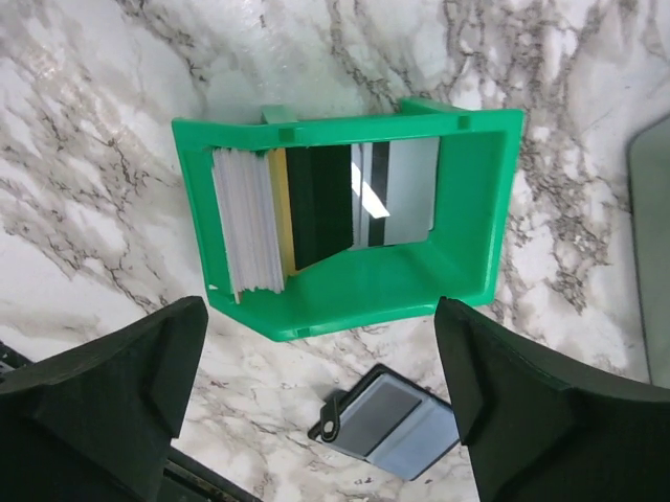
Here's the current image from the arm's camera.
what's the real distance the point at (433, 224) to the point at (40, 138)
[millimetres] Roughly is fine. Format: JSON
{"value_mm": 259}
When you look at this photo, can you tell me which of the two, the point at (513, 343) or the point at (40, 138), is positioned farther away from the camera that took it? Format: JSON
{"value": "point at (40, 138)"}
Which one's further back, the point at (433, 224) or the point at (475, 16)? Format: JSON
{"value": "point at (433, 224)"}
